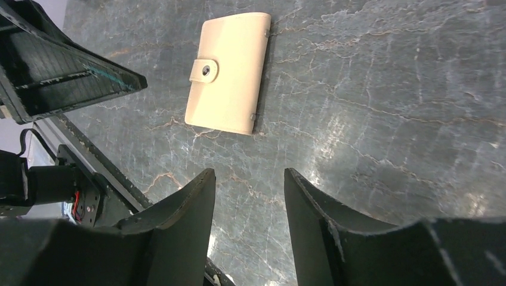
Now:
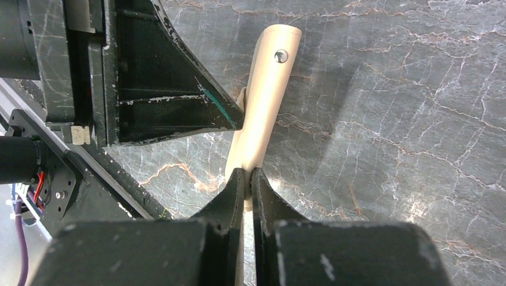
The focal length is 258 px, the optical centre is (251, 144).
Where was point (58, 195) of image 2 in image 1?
[88, 208]
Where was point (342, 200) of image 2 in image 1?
[278, 188]
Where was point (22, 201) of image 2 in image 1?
[69, 217]
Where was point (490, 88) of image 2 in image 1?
[371, 79]
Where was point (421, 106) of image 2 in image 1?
[325, 101]
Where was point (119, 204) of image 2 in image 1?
[130, 211]
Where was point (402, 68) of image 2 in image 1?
[309, 72]
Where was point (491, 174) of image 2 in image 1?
[381, 151]
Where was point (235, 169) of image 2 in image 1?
moved
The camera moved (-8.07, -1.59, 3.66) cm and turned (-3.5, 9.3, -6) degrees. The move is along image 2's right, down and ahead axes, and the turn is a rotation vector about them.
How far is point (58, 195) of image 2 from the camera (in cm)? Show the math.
Same point in image 1: (88, 208)
Lens distortion: small
Without the rotation = (88, 208) rotated by (3.5, -9.3, 6) degrees = (19, 177)
Parallax in x = 19 − 58 = -39 px
Pixels from centre = 19 − 251 = -232 px
Depth = (focal length × move right − pixels from centre × move ahead) / parallax = (258 × (-8.07) − (-232) × 3.66) / (-39) = (-2082.06 − (-849.12)) / (-39) = -1232.94 / (-39) = 31.6 cm
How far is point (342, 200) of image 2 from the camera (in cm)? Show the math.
Same point in image 1: (278, 188)
Lens distortion: small
Without the rotation = (278, 188) rotated by (3.5, -9.3, 6) degrees = (232, 172)
Parallax in x = 232 − 342 = -110 px
Pixels from centre = 232 − 251 = -19 px
Depth = (focal length × move right − pixels from centre × move ahead) / parallax = (258 × (-8.07) − (-19) × 3.66) / (-110) = (-2082.06 − (-69.54)) / (-110) = -2012.52 / (-110) = 18.3 cm
